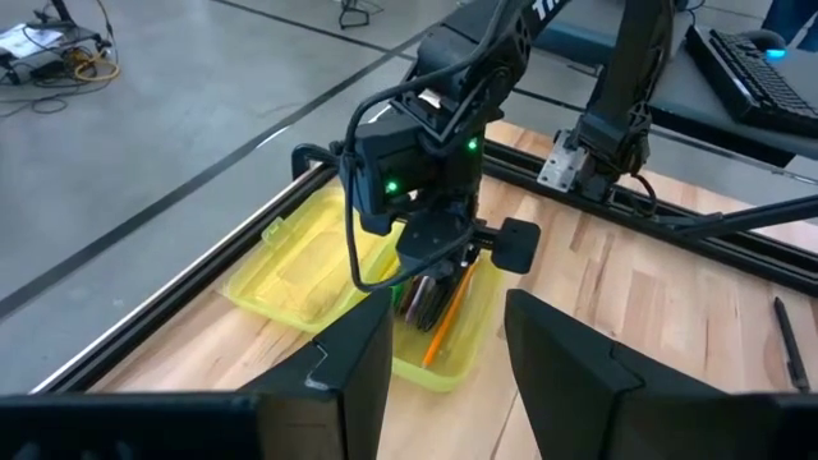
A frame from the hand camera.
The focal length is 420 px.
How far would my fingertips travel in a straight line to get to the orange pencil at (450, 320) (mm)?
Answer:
369 mm.
